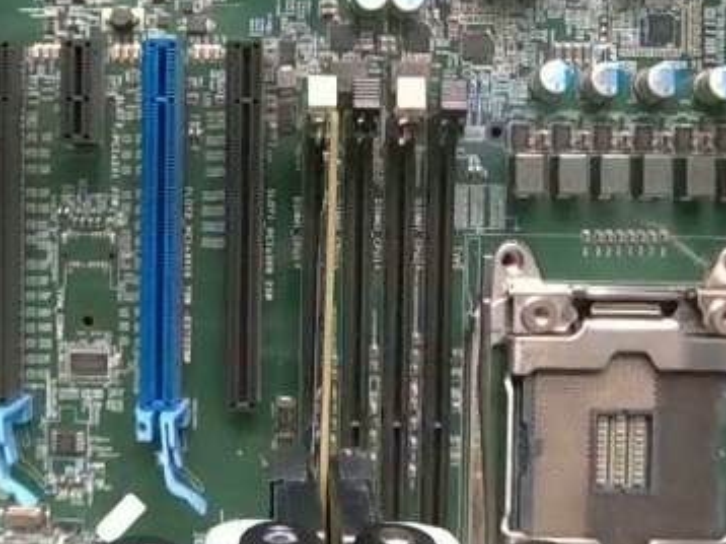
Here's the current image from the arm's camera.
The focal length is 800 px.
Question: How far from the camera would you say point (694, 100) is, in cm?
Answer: 21.0 cm.

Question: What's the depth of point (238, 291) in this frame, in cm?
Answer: It's roughly 19.3 cm from the lens.

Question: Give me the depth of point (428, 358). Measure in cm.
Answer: 20.6 cm.

